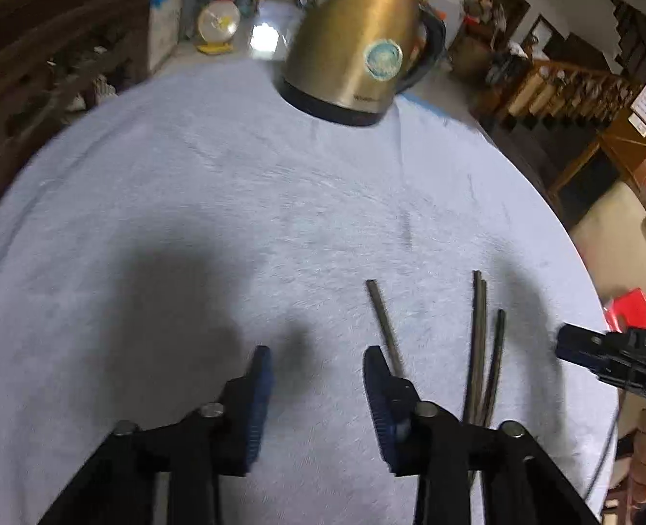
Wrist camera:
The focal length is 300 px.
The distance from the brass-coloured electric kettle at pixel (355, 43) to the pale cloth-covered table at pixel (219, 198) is 248 millimetres.
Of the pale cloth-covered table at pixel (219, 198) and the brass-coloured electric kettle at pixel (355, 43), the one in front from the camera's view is the pale cloth-covered table.
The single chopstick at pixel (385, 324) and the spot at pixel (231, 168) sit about 184 millimetres from each other.
